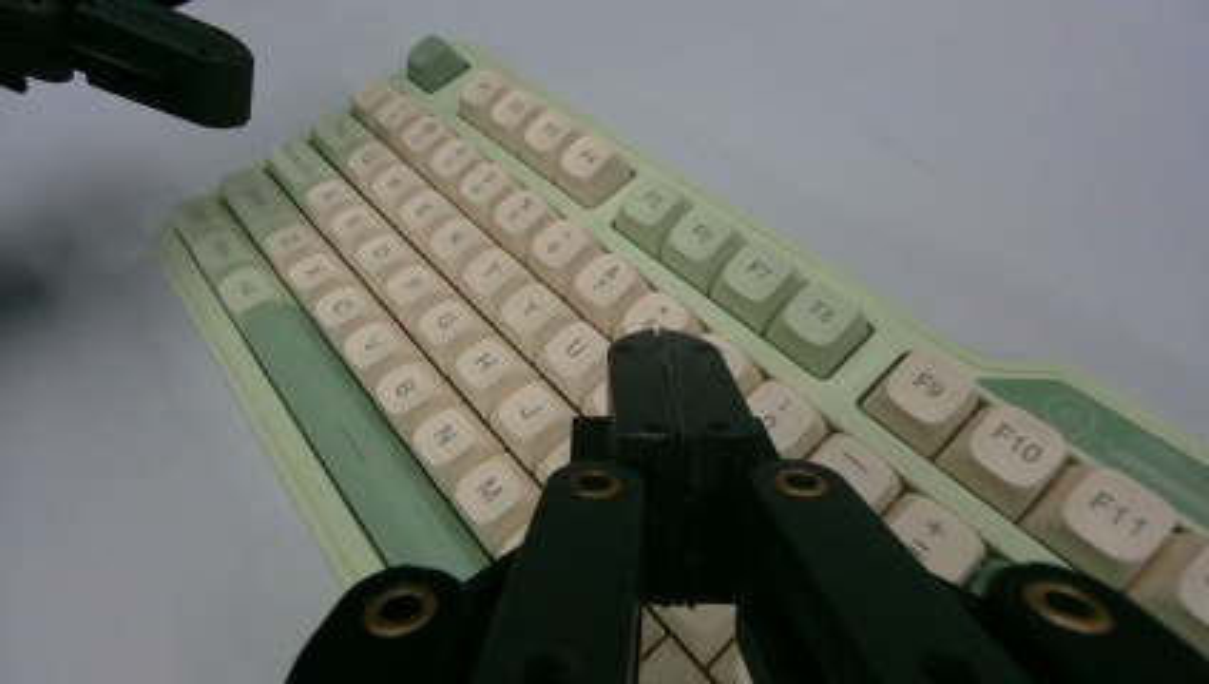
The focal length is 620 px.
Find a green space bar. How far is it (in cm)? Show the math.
Position in the image: (417, 534)
Edge pixels: (328, 469), (387, 425)
Size in the image = sqrt((387 - 328)**2 + (469 - 425)**2) = 74 px
True size ~ 1.7 cm
Depth = focal length * true size / size in the image = 620 * 1.7 / 74 = 14.2 cm
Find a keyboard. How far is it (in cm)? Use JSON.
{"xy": [417, 266], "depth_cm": 18.1}
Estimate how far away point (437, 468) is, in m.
0.14
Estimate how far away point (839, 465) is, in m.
0.13
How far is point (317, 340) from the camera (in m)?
0.17
